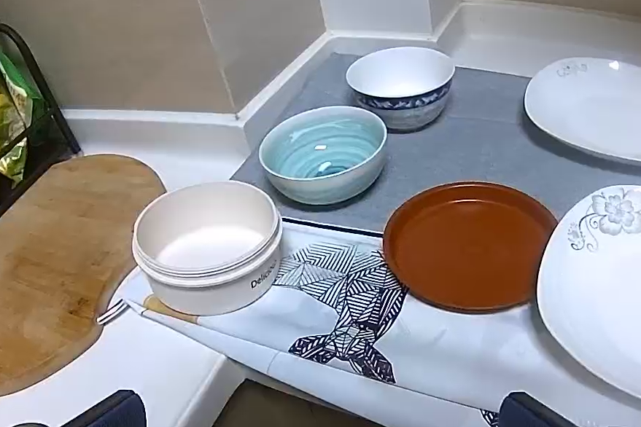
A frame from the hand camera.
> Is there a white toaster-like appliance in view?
nope
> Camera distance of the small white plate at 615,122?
20.4 inches
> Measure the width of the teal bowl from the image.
4.9 inches
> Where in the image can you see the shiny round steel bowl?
No shiny round steel bowl in view, so I can't say.
